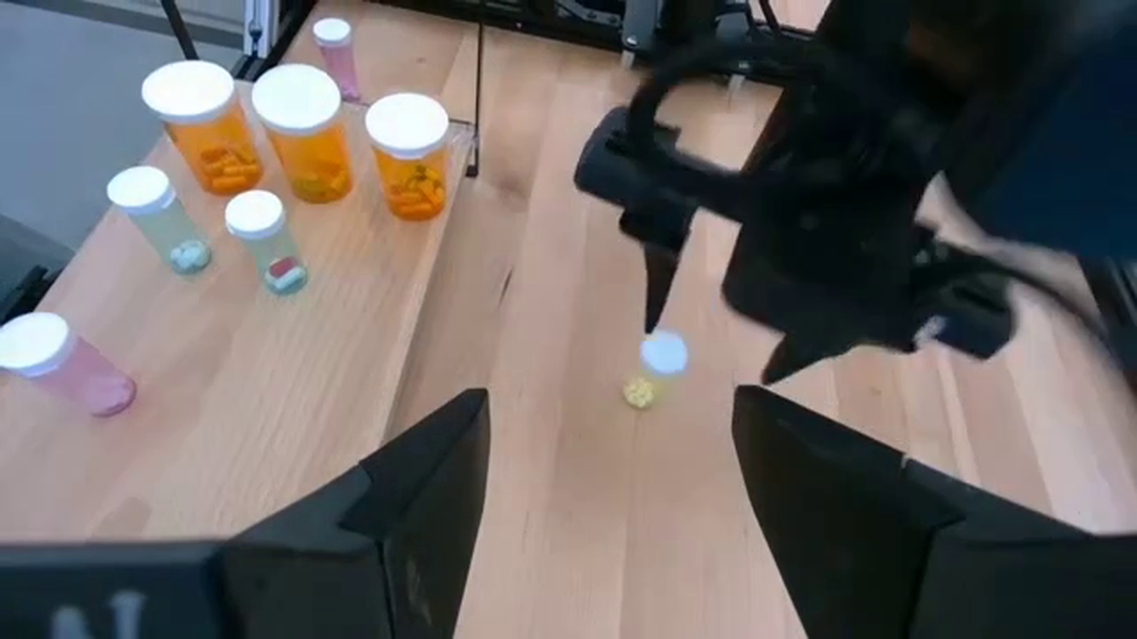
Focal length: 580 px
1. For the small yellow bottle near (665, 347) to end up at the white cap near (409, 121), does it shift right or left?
left
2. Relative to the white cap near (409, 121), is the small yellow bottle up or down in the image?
down
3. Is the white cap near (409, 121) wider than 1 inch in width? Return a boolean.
true
